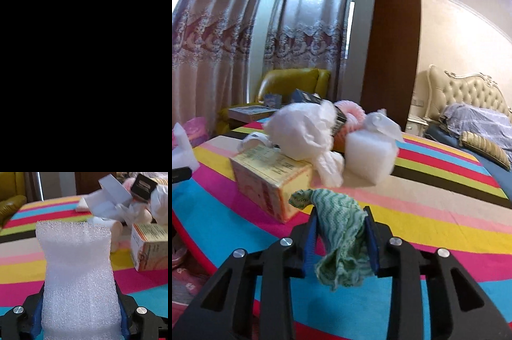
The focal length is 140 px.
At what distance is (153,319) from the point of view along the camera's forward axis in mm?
64

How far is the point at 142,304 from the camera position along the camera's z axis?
5.58 inches

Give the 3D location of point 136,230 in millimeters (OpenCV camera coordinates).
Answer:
(71, -34, 176)

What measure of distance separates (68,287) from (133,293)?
0.336ft

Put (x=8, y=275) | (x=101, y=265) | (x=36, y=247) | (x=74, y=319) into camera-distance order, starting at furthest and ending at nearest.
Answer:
(x=36, y=247), (x=8, y=275), (x=101, y=265), (x=74, y=319)

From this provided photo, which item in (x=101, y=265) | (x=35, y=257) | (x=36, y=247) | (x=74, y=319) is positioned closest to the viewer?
(x=74, y=319)

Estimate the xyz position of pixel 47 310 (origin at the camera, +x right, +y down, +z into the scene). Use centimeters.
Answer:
(-2.2, 3.3, 7.8)

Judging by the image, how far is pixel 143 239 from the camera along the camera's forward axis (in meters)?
0.157

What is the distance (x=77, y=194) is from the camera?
0.808m

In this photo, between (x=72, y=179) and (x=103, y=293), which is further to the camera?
(x=72, y=179)

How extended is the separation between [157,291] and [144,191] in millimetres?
155

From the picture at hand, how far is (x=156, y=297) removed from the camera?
0.146 metres

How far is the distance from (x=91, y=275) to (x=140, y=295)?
0.096 metres

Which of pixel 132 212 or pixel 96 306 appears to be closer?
pixel 96 306

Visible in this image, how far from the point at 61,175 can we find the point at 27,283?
4.990 ft

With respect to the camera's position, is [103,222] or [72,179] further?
[72,179]

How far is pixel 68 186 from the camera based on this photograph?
145.1 cm

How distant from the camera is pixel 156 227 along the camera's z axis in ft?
0.593

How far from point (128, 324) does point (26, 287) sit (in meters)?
0.149

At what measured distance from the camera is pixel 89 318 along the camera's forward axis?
0.074 meters

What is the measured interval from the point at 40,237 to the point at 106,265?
4.8 cm

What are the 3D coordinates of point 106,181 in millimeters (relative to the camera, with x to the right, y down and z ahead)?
(49, -163, 273)

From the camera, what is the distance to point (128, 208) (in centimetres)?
23.5
